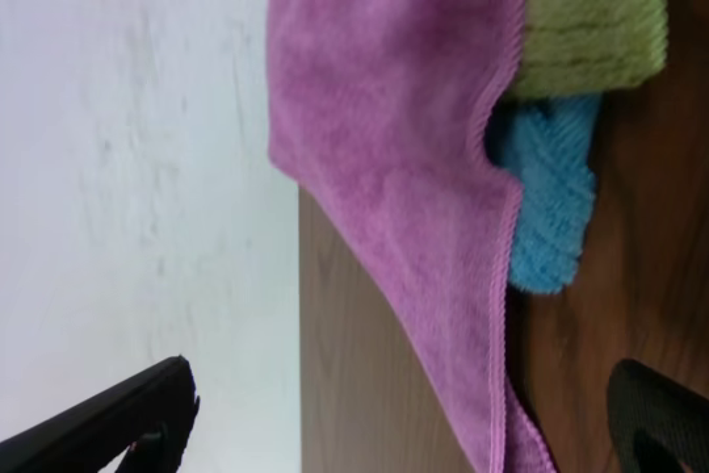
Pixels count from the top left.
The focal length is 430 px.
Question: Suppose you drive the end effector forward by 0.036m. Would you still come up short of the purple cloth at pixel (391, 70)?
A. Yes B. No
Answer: A

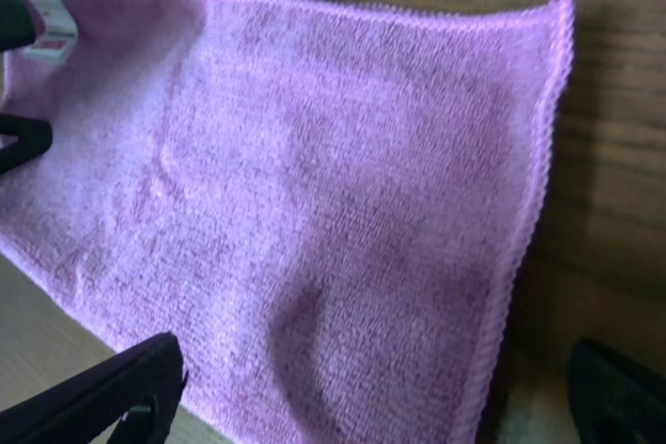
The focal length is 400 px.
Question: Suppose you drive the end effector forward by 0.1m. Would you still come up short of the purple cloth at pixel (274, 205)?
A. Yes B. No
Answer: B

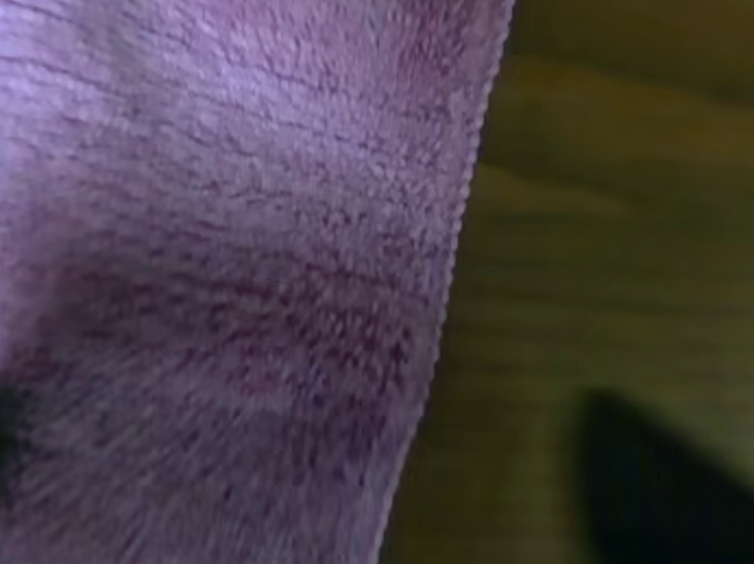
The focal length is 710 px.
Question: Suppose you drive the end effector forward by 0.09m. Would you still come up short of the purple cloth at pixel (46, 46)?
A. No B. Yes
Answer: A

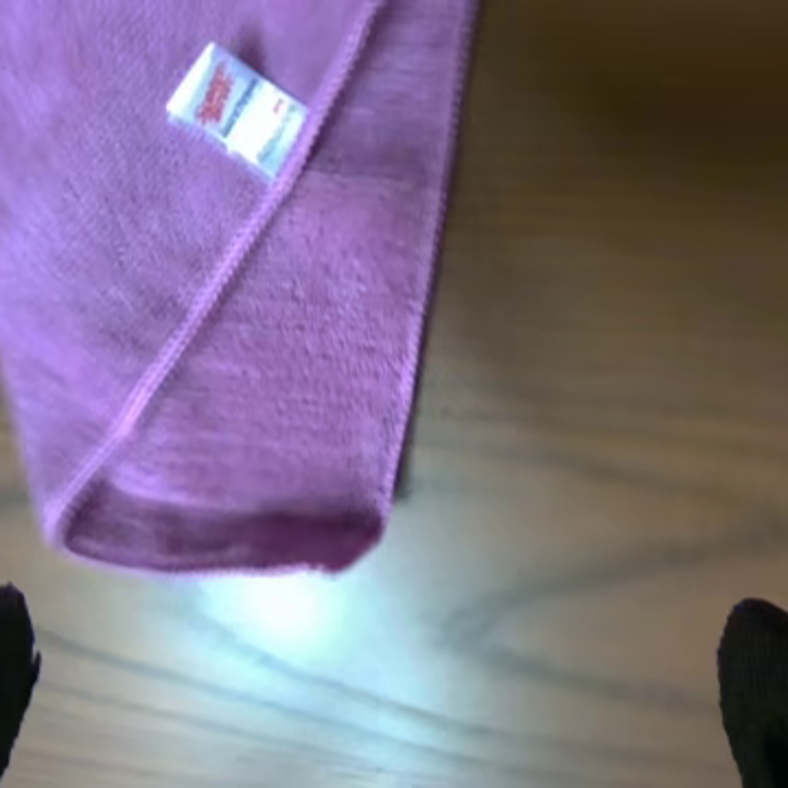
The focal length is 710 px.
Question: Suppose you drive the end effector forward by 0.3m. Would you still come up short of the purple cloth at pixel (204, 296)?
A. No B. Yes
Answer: A

